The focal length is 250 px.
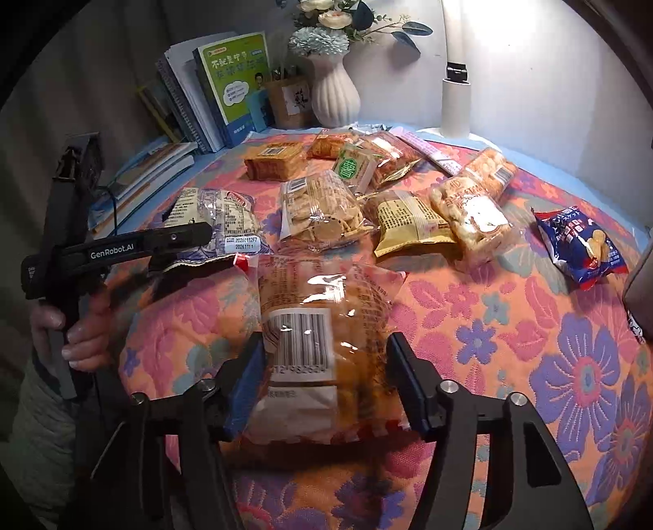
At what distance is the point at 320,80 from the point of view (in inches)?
14.07

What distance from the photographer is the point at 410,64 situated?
0.316 metres

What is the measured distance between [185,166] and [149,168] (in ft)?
0.278

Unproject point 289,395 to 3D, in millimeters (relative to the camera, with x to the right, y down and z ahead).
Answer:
(-14, 50, 92)

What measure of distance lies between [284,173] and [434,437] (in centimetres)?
31.0

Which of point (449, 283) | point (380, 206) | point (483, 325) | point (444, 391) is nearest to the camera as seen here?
point (444, 391)

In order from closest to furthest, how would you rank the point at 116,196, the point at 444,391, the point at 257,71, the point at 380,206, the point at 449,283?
the point at 444,391, the point at 449,283, the point at 380,206, the point at 116,196, the point at 257,71

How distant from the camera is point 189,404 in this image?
6.3 cm

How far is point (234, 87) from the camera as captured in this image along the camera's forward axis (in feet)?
1.334

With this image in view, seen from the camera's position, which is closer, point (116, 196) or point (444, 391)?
point (444, 391)

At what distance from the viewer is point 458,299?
16.6cm

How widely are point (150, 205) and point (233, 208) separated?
0.312m

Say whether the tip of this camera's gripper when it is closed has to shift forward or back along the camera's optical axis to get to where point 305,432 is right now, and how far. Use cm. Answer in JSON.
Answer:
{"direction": "back", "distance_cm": 3.7}

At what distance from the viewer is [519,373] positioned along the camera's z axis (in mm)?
120

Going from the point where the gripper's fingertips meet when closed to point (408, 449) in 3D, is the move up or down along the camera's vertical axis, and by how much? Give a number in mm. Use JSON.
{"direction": "down", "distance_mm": 65}

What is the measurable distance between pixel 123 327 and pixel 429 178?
38.8cm

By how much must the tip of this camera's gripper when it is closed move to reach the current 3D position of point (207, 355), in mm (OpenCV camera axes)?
(-91, 28, 42)

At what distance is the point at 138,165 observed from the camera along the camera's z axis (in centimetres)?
45.8

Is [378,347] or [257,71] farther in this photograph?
[257,71]

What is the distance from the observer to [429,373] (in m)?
0.081

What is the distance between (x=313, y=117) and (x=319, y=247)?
423mm

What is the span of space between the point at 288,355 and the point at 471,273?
0.158m

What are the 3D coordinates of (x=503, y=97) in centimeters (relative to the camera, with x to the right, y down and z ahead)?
(30.3, -29.5, 26.2)

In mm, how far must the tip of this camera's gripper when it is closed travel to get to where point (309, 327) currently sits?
28

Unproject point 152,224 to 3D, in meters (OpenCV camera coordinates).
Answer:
(-0.264, -0.074, 0.317)

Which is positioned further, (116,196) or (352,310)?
(116,196)

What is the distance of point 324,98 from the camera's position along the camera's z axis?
1.232ft
